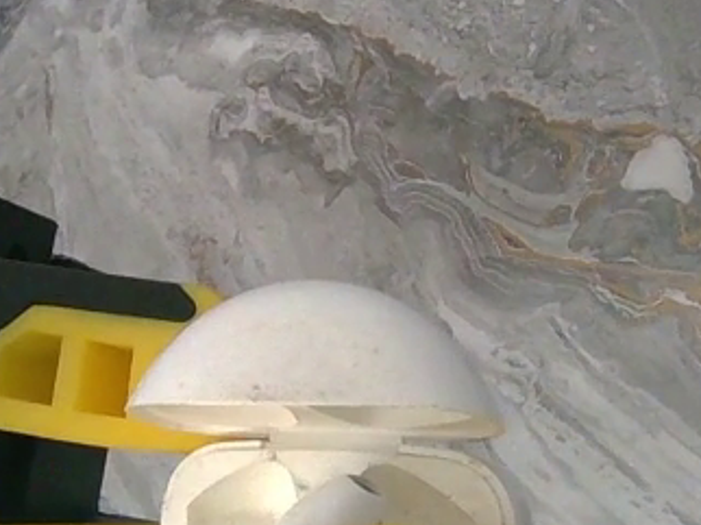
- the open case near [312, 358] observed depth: 9.5 cm
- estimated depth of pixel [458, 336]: 28.3 cm
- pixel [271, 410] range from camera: 9.7 cm
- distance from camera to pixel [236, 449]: 10.7 cm
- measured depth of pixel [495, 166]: 28.5 cm
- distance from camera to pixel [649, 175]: 24.6 cm
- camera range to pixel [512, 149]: 28.1 cm
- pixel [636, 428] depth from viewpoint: 23.6 cm
